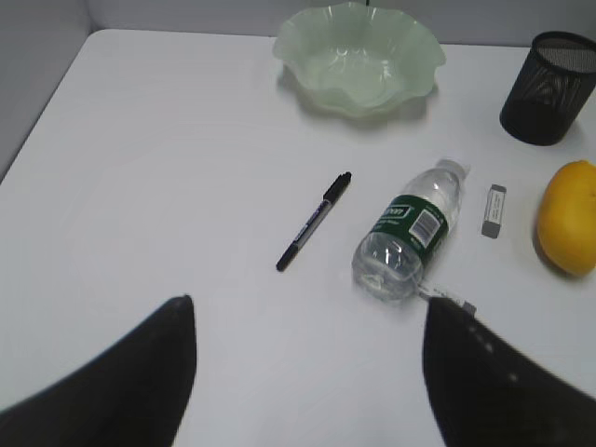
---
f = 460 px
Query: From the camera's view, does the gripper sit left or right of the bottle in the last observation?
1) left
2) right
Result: 1) left
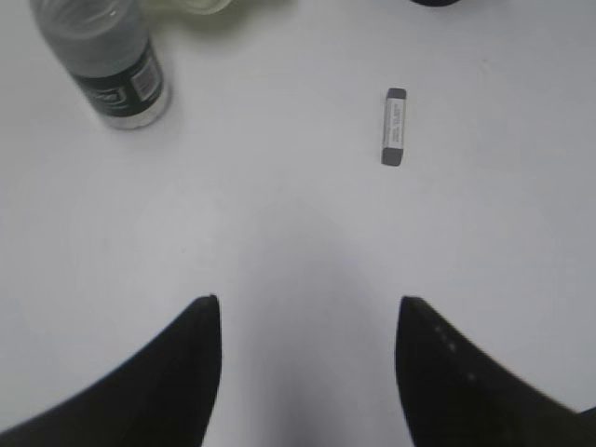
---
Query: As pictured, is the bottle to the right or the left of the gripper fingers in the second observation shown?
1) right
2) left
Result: 2) left
